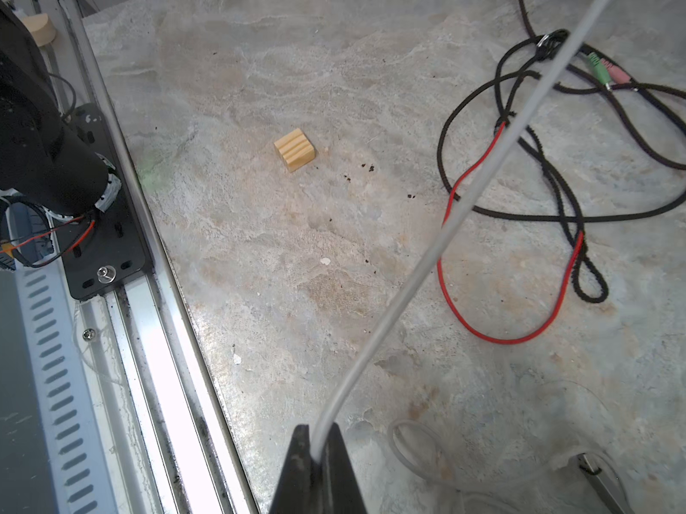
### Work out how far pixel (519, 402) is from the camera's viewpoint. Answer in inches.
9.3in.

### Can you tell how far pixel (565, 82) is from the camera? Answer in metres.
0.348m.

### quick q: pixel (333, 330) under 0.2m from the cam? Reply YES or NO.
NO.

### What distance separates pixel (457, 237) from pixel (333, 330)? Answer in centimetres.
14.1cm.

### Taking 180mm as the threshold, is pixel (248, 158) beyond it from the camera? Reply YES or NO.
YES.

